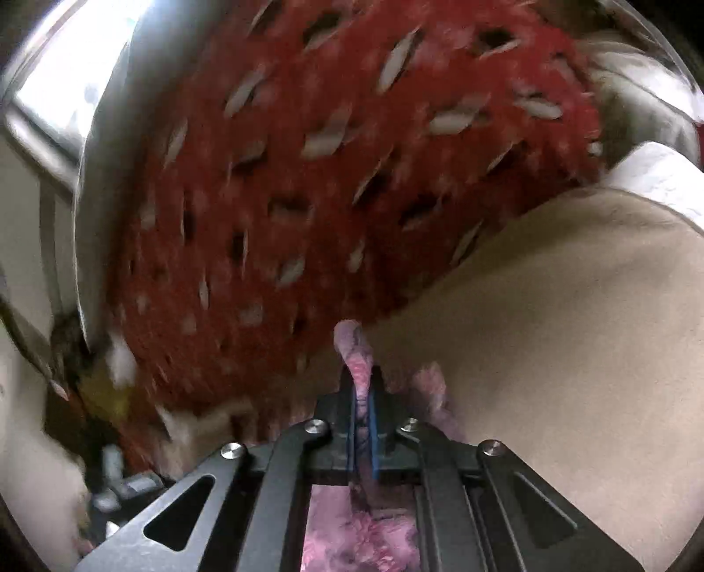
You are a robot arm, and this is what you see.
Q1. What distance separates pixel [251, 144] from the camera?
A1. 17.9 cm.

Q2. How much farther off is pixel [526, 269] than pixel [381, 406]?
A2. 5.3 cm.

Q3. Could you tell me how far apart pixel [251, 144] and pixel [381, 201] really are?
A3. 11.8 cm.

